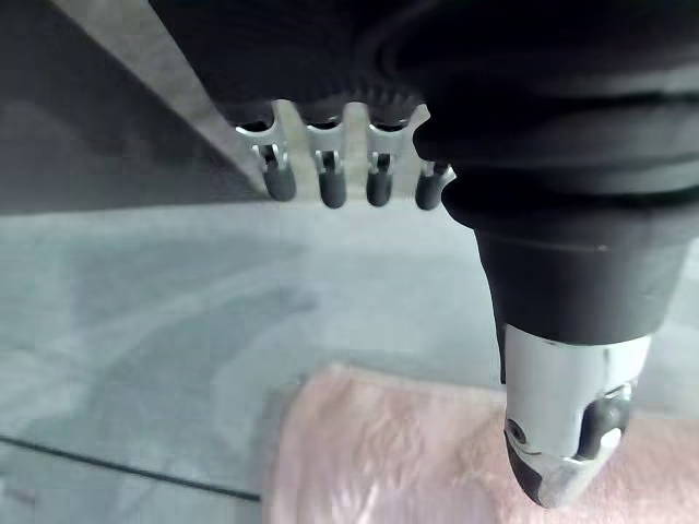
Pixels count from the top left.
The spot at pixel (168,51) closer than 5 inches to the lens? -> no
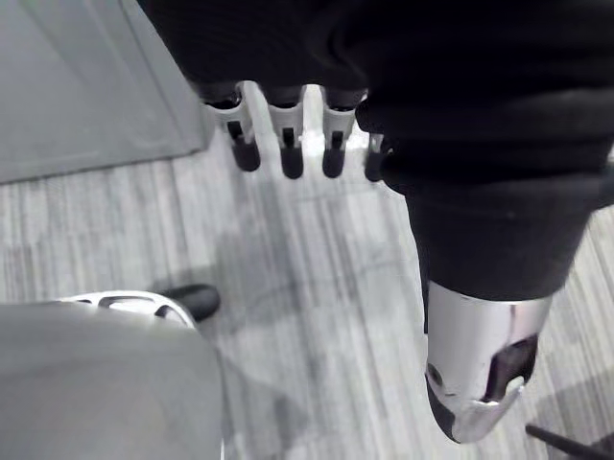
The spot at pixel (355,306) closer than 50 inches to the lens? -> yes
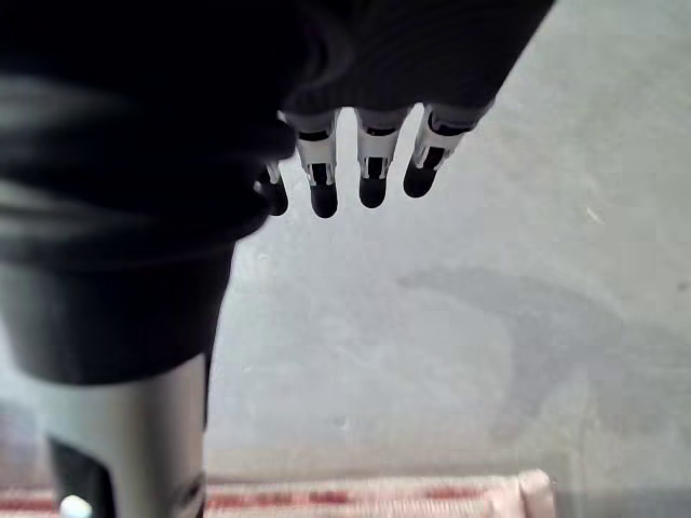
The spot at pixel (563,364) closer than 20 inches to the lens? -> yes
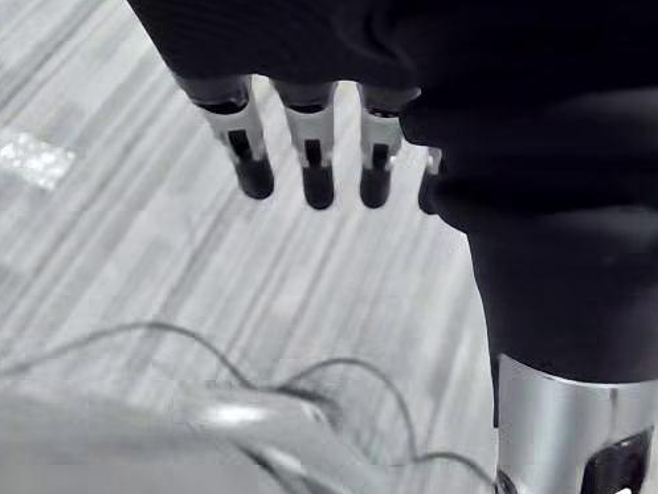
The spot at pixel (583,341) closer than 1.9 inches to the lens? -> no
